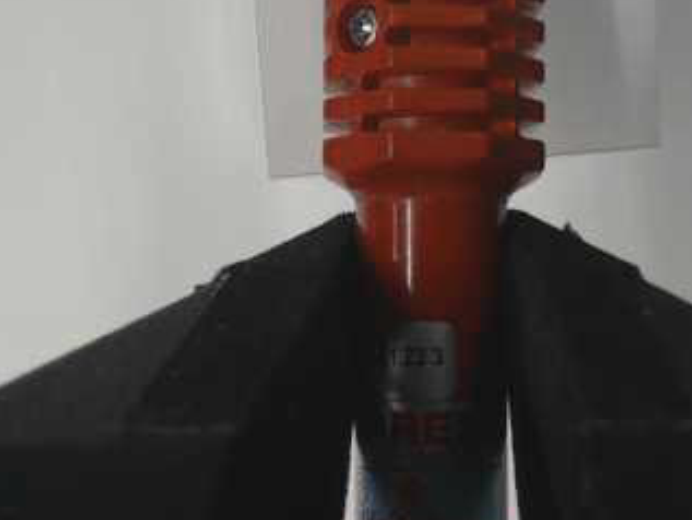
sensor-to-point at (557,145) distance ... 191 mm.
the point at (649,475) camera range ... 76 mm.
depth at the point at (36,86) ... 210 mm.
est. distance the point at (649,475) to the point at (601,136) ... 119 mm.
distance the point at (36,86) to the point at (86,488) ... 142 mm.
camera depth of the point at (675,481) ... 76 mm.
